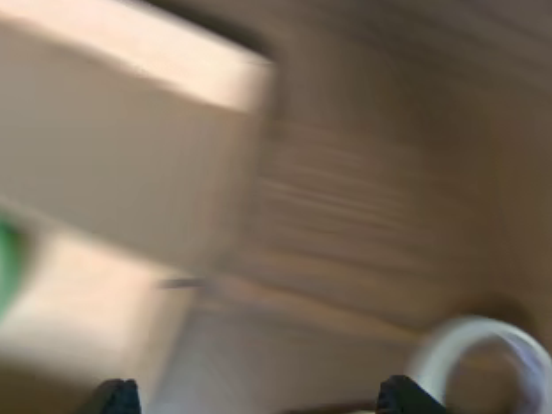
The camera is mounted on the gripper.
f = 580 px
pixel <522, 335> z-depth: 15.0 inches
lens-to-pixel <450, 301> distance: 15.6 inches
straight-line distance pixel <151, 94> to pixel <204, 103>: 1.4 inches
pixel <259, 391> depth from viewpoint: 14.5 inches
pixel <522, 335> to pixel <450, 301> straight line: 2.0 inches
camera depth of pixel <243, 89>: 14.6 inches
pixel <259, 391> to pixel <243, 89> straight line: 7.7 inches
